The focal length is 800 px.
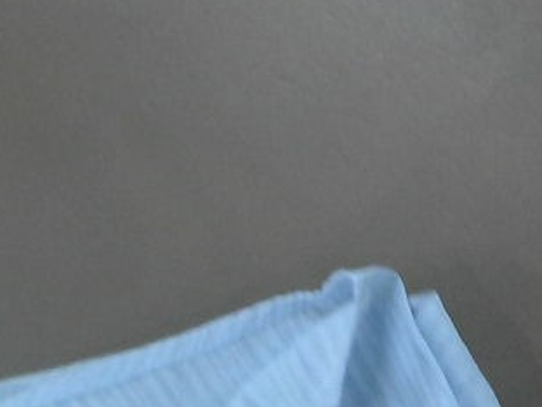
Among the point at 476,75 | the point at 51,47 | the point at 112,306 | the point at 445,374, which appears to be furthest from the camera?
the point at 51,47

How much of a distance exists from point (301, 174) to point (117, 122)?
0.233 ft

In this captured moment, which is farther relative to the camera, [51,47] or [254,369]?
[51,47]

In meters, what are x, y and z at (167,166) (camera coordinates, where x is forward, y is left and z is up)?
(0.279, 0.035, 0.013)

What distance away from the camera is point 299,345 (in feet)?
0.809

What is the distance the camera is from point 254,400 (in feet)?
0.817

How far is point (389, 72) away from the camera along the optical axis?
26.1 centimetres

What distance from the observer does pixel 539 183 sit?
0.240 m

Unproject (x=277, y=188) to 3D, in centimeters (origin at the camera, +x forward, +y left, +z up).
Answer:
(26.6, -0.2, 0.5)

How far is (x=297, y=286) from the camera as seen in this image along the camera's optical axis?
0.843 ft

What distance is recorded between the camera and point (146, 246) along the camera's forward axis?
0.276 metres

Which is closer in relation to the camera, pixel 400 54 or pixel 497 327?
pixel 497 327

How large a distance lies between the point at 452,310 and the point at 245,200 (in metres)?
0.076

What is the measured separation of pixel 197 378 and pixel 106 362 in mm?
32

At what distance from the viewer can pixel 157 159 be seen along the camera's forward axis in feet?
0.921

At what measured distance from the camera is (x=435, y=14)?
0.260 metres

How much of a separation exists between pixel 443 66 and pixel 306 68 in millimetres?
46

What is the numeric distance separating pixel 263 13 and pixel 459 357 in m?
0.134

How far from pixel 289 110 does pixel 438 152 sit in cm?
5.3

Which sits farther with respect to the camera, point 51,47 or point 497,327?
point 51,47

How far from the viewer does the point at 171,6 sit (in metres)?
0.291

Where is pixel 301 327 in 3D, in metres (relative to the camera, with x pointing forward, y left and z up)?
(0.248, -0.009, -0.038)

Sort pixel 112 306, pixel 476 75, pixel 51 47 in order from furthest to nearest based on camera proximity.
pixel 51 47
pixel 112 306
pixel 476 75
